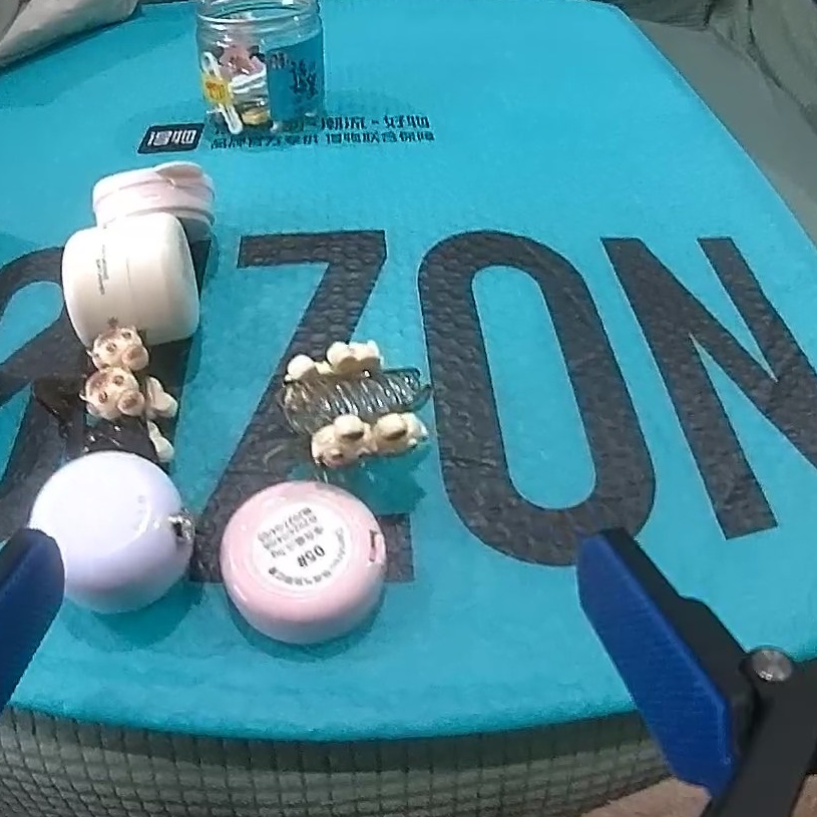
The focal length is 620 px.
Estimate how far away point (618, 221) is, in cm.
29.9
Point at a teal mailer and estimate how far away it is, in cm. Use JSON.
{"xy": [576, 120], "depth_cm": 36.7}
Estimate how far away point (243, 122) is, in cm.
35.9
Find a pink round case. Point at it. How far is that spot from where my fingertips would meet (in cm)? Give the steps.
Where the fingertips would meet: pixel (324, 521), depth ≈ 12.9 cm
Pink round case: pixel (306, 544), depth ≈ 17.2 cm
Forward = object depth - fingertip depth = 17.2 - 12.9 = 4.3 cm
Right of the fingertips ≈ -0.5 cm
Down from the fingertips ≈ 1.9 cm
Total distance = √(forward² + right² + down²) = √(4.3² + (-0.5)² + 1.9²) = 4.7 cm
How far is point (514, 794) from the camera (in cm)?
15.6
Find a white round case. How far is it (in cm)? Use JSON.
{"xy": [115, 530], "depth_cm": 16.3}
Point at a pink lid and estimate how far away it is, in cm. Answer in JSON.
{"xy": [153, 188], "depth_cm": 24.8}
